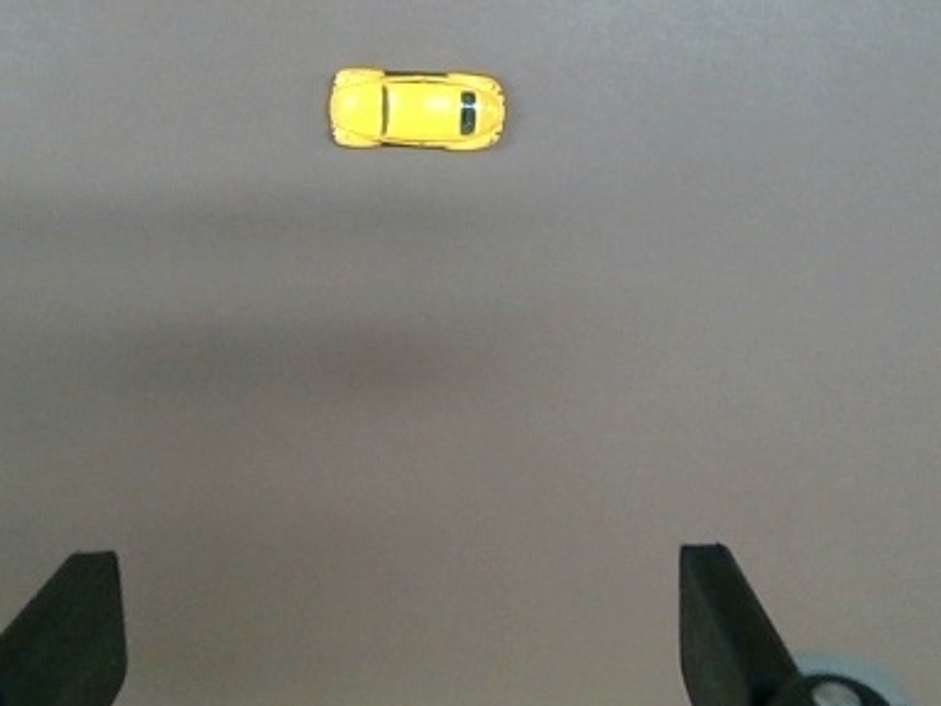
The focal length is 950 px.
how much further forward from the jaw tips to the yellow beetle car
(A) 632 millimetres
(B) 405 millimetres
B

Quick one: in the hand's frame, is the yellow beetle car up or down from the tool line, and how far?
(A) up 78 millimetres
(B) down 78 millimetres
A

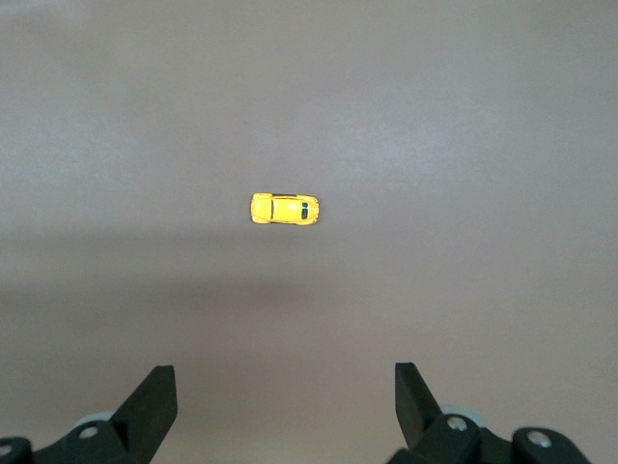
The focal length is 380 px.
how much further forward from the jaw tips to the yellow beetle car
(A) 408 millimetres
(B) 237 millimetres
A

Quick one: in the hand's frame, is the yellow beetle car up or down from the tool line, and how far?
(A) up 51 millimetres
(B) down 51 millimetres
A

